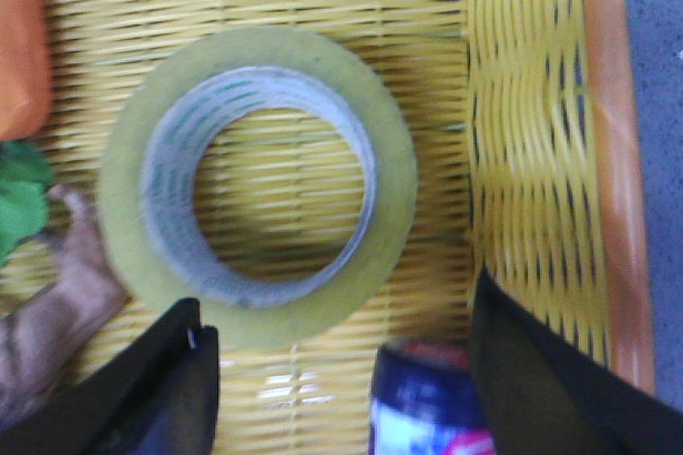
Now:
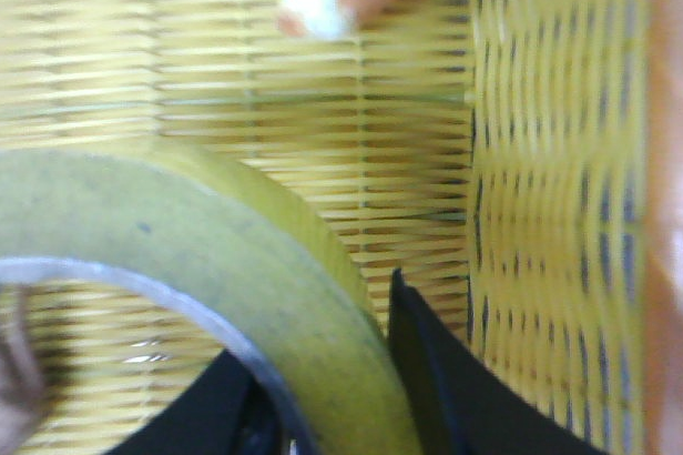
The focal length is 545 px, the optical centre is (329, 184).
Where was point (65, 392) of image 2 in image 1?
hidden
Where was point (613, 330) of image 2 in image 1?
[573, 167]
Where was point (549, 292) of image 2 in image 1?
[529, 159]
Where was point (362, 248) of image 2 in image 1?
hidden
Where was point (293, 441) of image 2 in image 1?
moved
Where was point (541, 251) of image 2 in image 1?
[522, 130]
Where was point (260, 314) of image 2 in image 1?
moved
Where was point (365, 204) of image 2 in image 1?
hidden
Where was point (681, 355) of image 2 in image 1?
[620, 172]
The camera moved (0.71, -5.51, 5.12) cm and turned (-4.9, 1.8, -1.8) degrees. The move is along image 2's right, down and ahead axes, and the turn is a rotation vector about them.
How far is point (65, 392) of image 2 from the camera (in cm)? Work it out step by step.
Match in image 1: hidden, so can't triangulate
Depth by eye ≈ 19.0 cm
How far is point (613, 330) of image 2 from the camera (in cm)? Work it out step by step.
Match in image 1: (573, 167)
Lens distortion: small
Without the rotation = (573, 167) rotated by (4.9, -1.8, 1.8) degrees = (555, 128)
Shift in y = 128 - 330 = -202 px
Pixels from centre = 128 - 184 = -56 px
Depth = (focal length · move down - pixels from centre · move ahead) / shift = (545 · (-5.51) - (-56) · 5.12) / (-202) = (-3002.95 - (-286.72)) / (-202) = -2716.23 / (-202) = 13.4 cm
